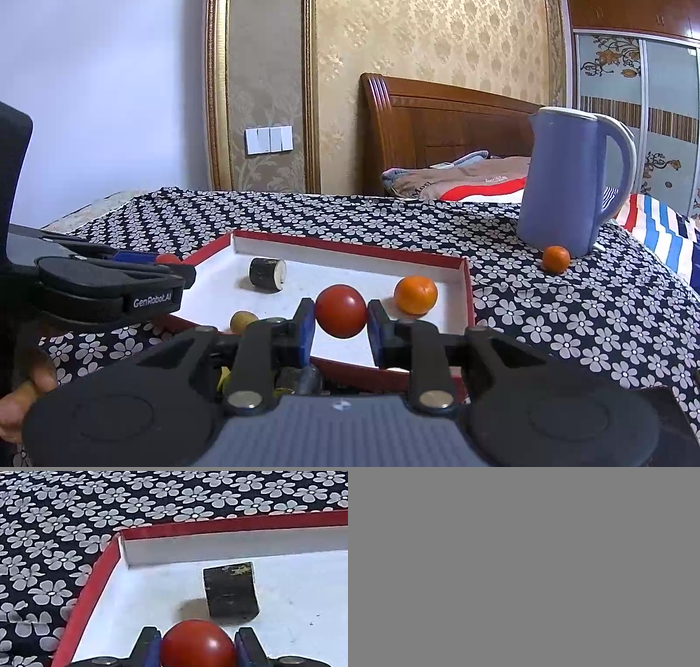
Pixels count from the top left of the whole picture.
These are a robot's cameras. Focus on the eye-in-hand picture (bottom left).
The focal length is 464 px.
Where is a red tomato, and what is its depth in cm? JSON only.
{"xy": [198, 662], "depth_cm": 13.4}
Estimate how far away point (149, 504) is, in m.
0.51
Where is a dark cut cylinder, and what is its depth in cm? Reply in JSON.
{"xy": [231, 590], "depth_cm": 30.2}
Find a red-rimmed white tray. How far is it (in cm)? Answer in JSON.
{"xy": [300, 518], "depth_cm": 36.2}
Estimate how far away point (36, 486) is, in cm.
60.6
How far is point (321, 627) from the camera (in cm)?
29.6
